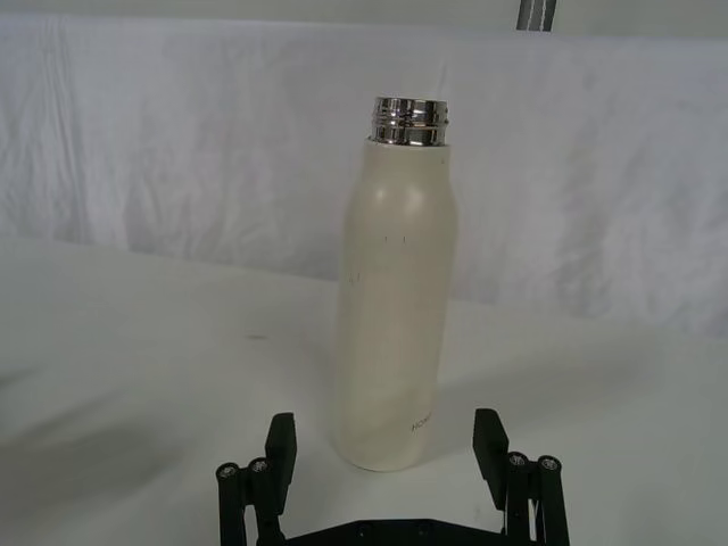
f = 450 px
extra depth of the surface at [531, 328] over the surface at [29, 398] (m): 0.158
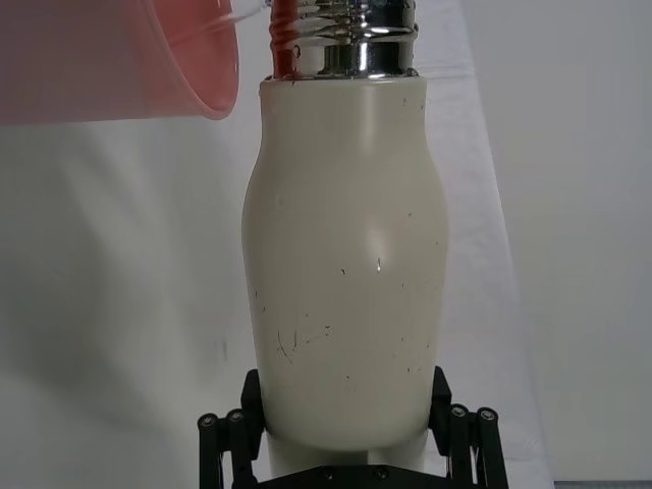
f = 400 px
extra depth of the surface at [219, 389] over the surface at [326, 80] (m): 0.202
